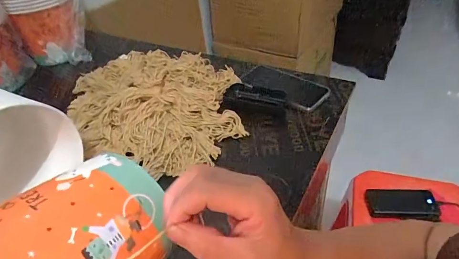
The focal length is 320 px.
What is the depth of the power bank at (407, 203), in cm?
78.9
